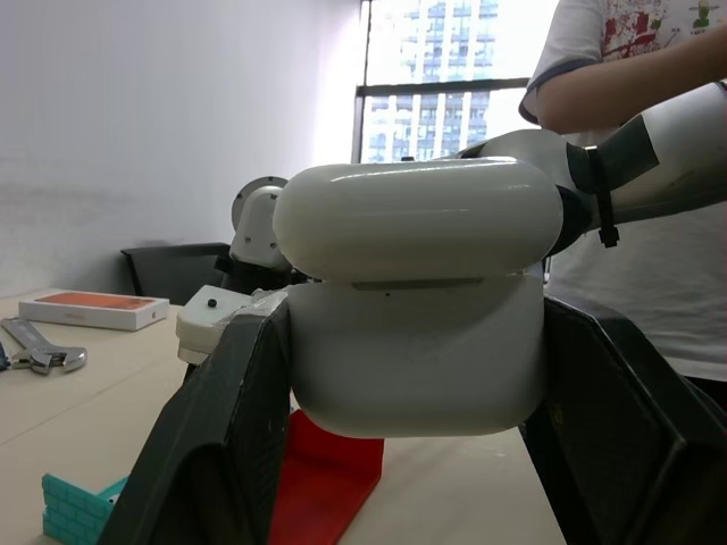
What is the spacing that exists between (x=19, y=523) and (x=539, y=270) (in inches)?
13.38

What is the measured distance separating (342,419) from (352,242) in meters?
0.036

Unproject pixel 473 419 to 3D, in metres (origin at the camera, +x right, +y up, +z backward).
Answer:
(0.021, -0.027, -0.084)

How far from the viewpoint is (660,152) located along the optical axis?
0.899 feet

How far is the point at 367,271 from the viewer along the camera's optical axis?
8.1 centimetres

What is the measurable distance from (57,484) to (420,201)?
0.270m

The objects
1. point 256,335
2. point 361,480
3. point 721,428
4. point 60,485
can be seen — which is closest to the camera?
point 721,428

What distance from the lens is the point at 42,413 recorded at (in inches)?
15.90

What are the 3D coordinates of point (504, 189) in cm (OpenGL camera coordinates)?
(2.4, 1.5, -7.5)

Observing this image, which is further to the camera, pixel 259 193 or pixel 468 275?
pixel 259 193

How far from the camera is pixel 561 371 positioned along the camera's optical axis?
8.3 cm

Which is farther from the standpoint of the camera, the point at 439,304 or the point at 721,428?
the point at 439,304

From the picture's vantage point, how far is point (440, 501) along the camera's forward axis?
1.048ft

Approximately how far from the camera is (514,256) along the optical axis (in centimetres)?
7.8

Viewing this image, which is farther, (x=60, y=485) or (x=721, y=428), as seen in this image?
(x=60, y=485)

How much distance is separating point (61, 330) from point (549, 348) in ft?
2.456

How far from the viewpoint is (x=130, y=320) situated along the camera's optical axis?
0.677 metres

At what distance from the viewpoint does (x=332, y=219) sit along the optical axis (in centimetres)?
7.6

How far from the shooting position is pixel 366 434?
0.089 m

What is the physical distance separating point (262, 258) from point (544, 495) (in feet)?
0.909

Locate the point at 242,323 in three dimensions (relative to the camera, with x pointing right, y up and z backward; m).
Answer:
(-0.021, -0.008, -0.082)

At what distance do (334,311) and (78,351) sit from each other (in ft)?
1.798

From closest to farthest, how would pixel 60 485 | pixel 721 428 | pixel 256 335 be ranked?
pixel 721 428, pixel 256 335, pixel 60 485
